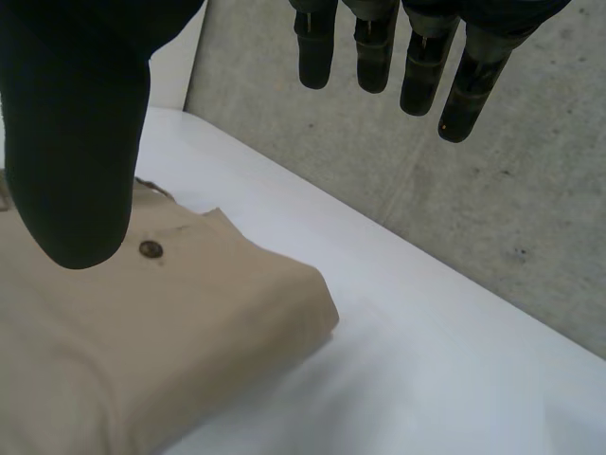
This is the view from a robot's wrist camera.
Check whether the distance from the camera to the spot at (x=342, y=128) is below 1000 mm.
Yes

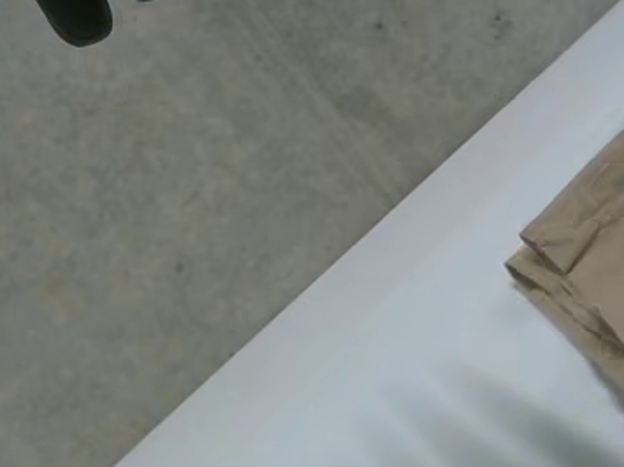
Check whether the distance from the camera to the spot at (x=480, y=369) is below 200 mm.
No

